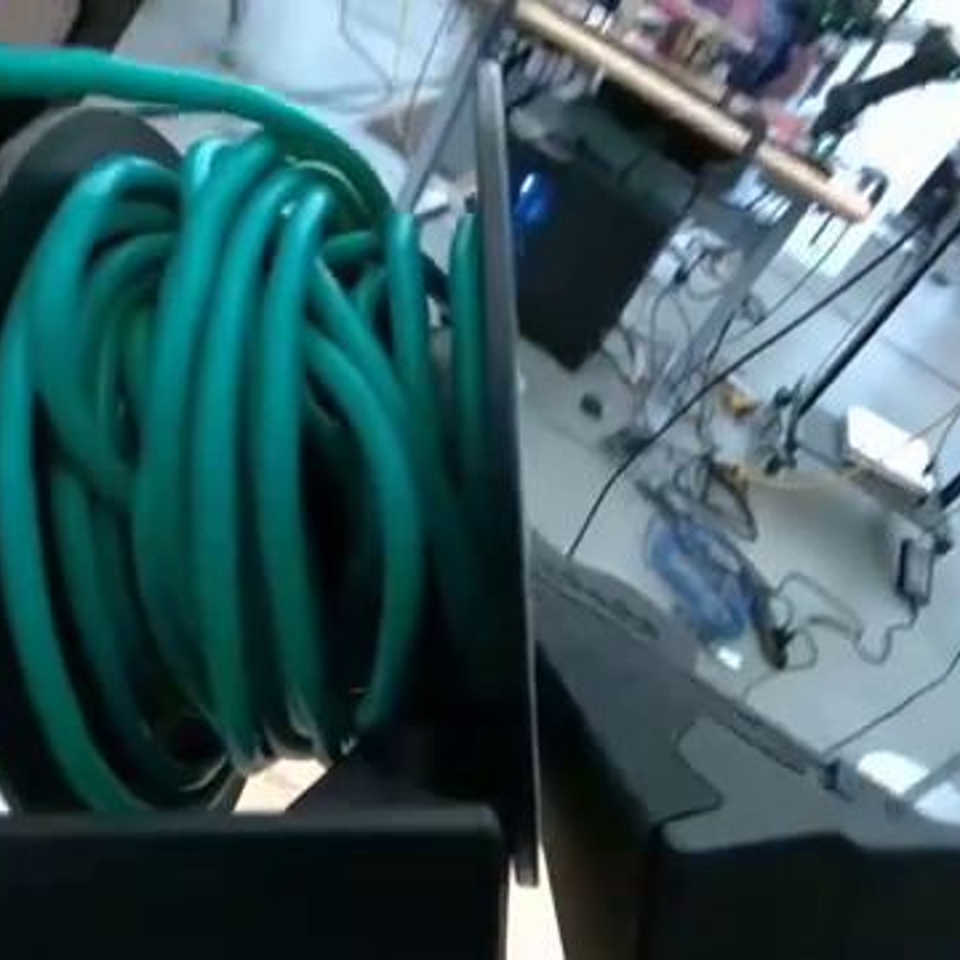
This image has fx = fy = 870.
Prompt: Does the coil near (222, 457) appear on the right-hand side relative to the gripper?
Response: no

